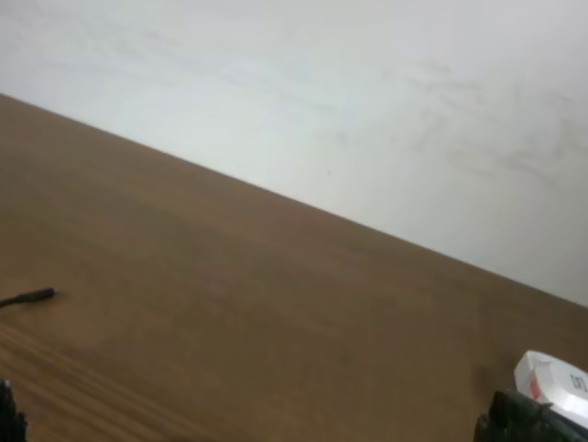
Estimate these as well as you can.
If you want to line up with the white adapter seen at (553, 382), is it a left or a right move? Right.
How far forward, along the gripper's axis, is the white adapter seen at (553, 382) from the tips of the jaws? 190mm.
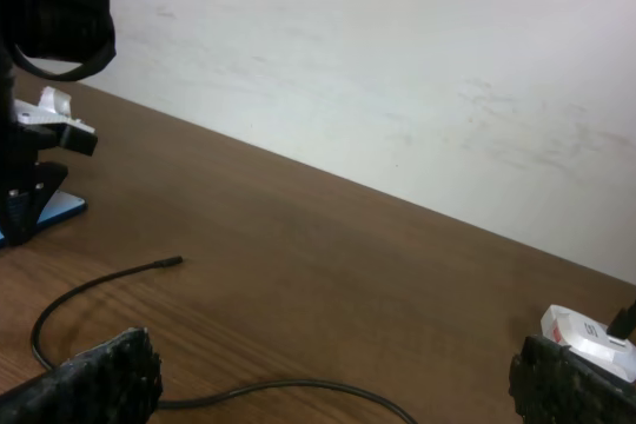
If you want to line up with the white adapter seen at (571, 329), is it a left or a right move? Right.
How far forward, along the gripper's axis, is the white adapter seen at (571, 329) from the tips of the jaws? 190mm.
